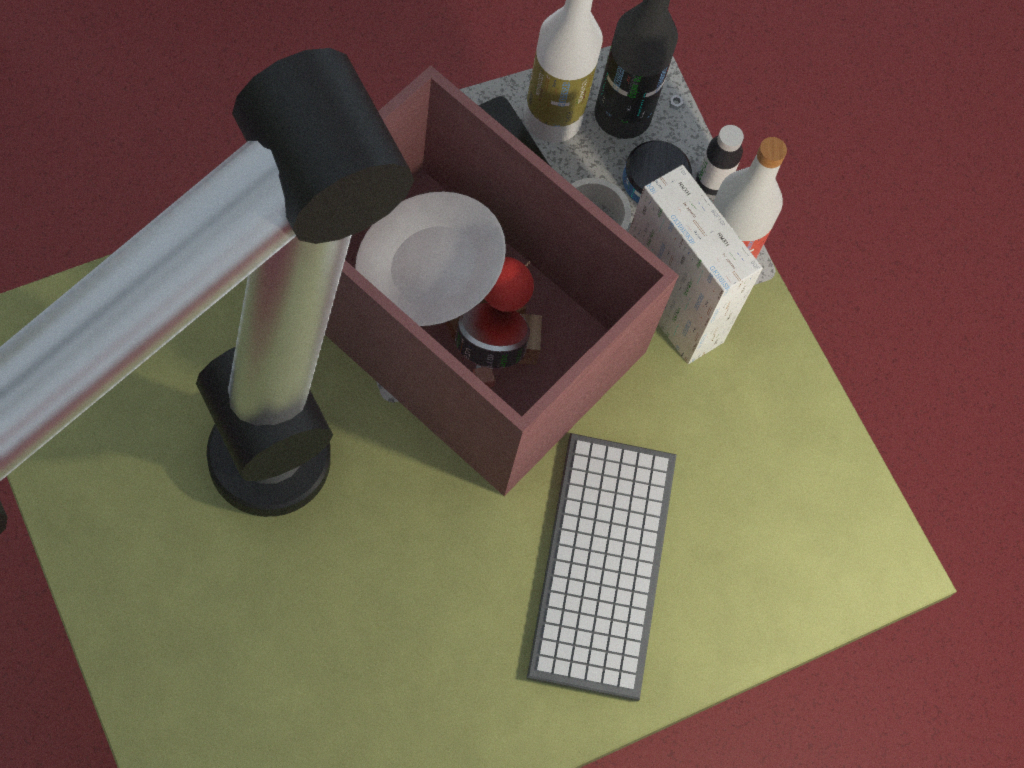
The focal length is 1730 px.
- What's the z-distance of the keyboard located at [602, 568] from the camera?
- Approximately 2.01 m
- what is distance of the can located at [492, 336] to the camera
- Approximately 2.00 m
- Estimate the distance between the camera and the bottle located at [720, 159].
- Approximately 2.14 m
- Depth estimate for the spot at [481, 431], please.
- Approximately 1.94 m
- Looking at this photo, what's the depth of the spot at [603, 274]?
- Approximately 2.03 m
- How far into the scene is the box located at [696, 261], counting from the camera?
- Approximately 1.95 m
